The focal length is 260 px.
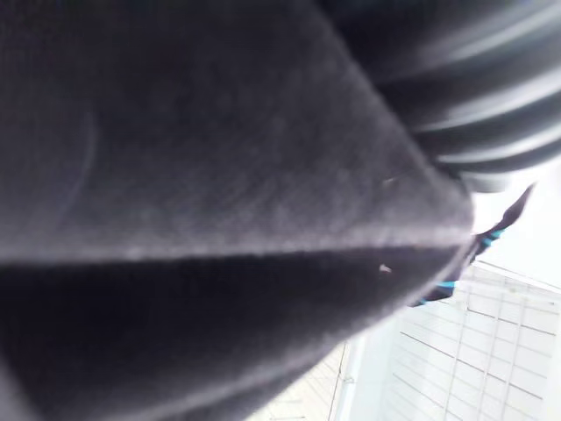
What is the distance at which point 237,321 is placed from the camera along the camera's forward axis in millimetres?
71

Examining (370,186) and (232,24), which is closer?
(232,24)

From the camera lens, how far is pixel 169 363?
62 millimetres

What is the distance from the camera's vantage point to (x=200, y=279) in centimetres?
6.9

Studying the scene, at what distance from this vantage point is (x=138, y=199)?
0.060 meters

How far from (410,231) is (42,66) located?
11.3 centimetres

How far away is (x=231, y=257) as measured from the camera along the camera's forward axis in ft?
0.237

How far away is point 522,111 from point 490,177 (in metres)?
0.029

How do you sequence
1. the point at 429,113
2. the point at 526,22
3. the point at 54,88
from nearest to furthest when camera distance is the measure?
the point at 54,88
the point at 526,22
the point at 429,113

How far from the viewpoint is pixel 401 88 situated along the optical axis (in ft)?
0.284

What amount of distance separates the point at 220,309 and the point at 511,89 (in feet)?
0.360

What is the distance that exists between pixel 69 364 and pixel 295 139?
2.90 inches

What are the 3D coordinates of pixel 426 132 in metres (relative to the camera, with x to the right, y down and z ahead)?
(0.051, -0.032, 0.099)

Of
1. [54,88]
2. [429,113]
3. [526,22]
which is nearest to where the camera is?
[54,88]

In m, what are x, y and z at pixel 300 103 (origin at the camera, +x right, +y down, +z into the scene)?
(0.003, -0.032, 0.074)

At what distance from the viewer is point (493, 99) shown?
3.38 inches

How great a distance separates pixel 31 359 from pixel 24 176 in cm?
3.6

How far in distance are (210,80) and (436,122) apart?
0.079 metres

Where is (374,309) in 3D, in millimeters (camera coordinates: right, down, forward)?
(30, 31, 91)

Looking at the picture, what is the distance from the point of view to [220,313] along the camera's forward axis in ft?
0.229

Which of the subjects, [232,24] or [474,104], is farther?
[474,104]

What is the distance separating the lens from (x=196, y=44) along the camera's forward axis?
60 mm

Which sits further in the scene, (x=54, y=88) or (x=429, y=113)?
(x=429, y=113)
